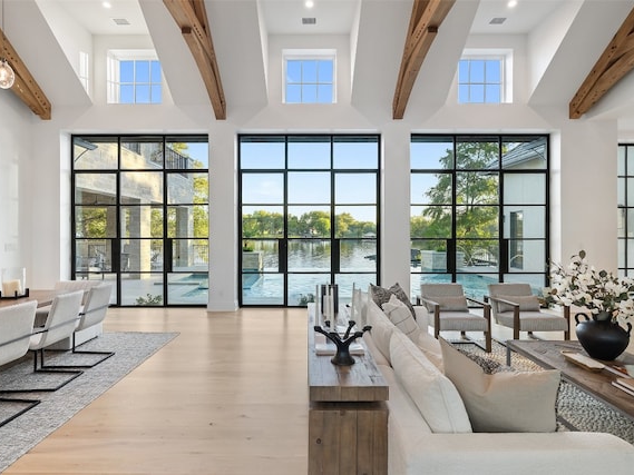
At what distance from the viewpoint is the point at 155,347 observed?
496 centimetres

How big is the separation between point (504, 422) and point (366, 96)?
629 centimetres

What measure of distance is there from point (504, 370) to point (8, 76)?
536 cm

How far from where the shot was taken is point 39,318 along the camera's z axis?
495 cm

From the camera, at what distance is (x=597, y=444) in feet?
5.36

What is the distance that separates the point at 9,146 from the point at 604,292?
852 centimetres

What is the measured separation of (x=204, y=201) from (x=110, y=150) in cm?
205

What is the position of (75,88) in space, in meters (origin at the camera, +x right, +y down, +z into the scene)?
(-4.25, -2.62, 6.92)

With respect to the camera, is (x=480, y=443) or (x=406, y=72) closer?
(x=480, y=443)

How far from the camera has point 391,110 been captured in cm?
723

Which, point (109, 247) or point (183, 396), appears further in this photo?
point (109, 247)

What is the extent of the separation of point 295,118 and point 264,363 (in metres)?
4.55

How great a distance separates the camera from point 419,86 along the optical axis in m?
6.94

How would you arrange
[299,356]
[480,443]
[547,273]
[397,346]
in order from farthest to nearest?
1. [547,273]
2. [299,356]
3. [397,346]
4. [480,443]

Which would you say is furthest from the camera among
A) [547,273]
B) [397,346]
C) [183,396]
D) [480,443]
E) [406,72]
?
[547,273]

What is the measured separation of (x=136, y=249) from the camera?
25.0ft

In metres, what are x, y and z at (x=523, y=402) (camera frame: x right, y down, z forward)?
(0.88, 0.71, 1.75)

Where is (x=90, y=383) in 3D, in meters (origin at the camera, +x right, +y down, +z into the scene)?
(-2.17, 1.40, 3.79)

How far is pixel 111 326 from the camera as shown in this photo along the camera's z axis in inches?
240

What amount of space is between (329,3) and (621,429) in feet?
21.1

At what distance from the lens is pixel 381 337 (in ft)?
8.84

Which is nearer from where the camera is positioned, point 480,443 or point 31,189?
point 480,443

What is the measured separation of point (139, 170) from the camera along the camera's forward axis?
24.9 ft
